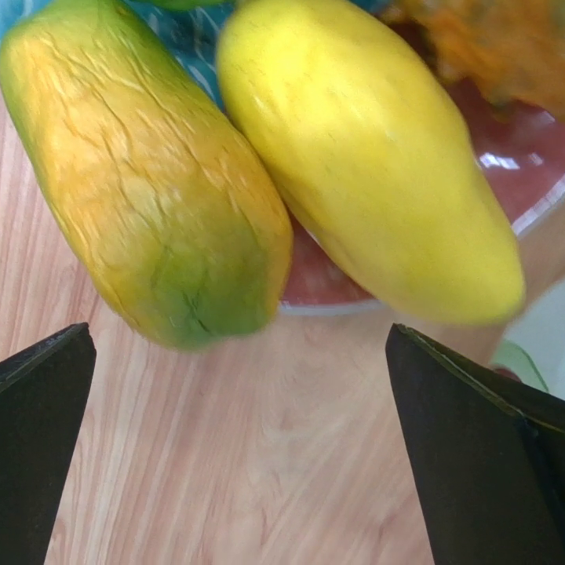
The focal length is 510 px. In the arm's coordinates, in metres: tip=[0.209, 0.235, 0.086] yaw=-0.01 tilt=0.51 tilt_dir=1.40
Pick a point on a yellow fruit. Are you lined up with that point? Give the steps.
Yellow fruit: at (169, 210)
Where the gripper would land: (238, 339)
Gap right in the picture ≈ -0.016 m
Gap up in the picture ≈ 0.041 m
Picture right, in the arm's axes = (cos(yaw), sin(yaw)) = (cos(-0.01), sin(-0.01)) = (1.000, -0.010)
Picture up, in the arm's axes = (-sin(yaw), cos(yaw)) = (0.010, 1.000)
Move = gap right · picture right + gap up · picture up = -0.016 · (1.000, -0.010) + 0.041 · (0.010, 1.000) = (-0.016, 0.041) m
Target = tip + move = (0.209, 0.235) + (-0.016, 0.041) = (0.193, 0.276) m
Distance to move = √((-0.016)² + 0.041²) = 0.044 m
Lined up (within 0.02 m)? 0.044 ≥ 0.02, so no
